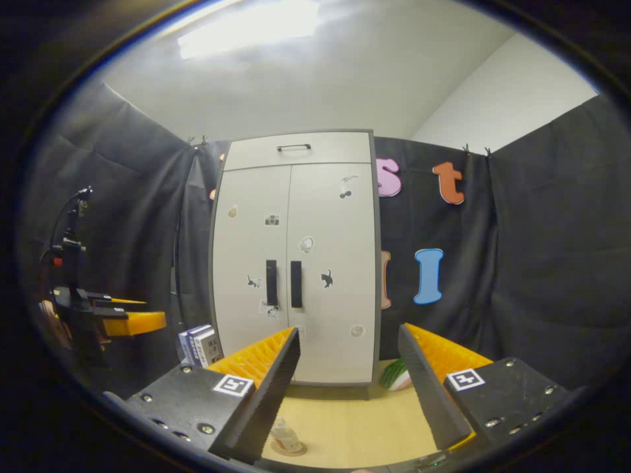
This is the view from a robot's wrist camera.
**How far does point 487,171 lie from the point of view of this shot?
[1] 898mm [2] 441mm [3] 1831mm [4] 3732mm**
1

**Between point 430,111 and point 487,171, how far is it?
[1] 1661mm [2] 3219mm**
1

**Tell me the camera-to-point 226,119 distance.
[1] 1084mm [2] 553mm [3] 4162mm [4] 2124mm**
4

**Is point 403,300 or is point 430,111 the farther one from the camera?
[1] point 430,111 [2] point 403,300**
1

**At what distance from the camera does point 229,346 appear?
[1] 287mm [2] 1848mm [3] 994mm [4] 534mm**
4

